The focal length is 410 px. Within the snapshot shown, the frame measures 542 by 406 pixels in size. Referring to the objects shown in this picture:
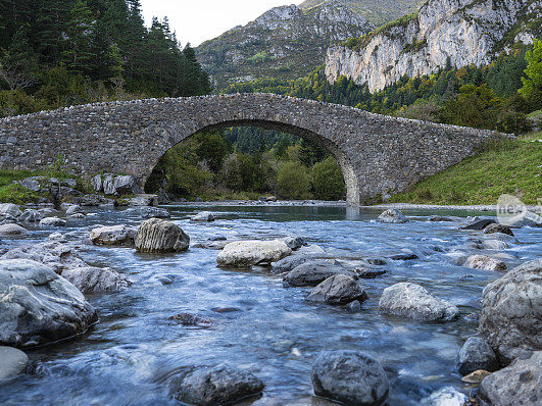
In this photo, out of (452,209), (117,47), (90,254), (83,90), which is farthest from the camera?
(117,47)

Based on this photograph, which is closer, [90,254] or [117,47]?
[90,254]

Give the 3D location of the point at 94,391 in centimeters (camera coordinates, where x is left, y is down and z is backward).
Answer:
(109, 118, -270)

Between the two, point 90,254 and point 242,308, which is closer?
point 242,308

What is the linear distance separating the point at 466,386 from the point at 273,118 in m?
23.7

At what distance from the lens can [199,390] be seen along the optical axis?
248cm

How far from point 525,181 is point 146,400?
2123cm

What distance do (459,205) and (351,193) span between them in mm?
8223

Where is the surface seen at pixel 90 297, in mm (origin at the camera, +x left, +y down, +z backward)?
(1984, 1053, -4820)

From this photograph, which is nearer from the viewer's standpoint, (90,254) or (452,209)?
(90,254)

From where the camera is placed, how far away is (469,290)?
4731 mm

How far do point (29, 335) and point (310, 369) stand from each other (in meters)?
2.19

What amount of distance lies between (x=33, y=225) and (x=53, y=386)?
10.0 metres

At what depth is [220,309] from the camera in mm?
4313

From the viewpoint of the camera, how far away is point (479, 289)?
4.77m

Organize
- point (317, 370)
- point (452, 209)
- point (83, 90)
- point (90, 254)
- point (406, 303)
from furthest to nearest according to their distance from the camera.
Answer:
point (83, 90), point (452, 209), point (90, 254), point (406, 303), point (317, 370)

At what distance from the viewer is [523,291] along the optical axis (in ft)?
9.31

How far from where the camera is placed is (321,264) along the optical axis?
5497mm

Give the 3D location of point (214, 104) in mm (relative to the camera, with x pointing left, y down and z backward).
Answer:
(3184, -5759, -24764)

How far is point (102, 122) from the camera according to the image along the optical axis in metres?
23.4

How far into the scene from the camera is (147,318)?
408cm

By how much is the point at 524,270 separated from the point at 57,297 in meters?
3.86

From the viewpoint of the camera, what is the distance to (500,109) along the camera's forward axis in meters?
39.9
